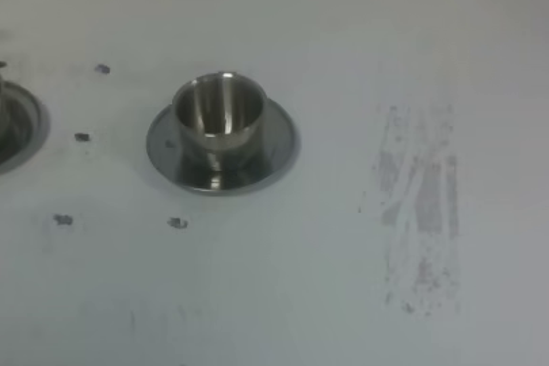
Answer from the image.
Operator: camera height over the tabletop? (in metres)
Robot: 0.358 m
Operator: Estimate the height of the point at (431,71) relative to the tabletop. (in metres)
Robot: 0.000 m
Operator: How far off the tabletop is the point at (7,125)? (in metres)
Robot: 0.015 m
